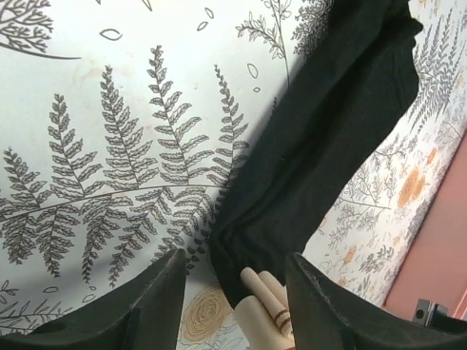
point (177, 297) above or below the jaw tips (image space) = below
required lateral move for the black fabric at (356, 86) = right
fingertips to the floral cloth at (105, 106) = 2.9 inches
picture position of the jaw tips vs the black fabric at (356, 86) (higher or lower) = lower
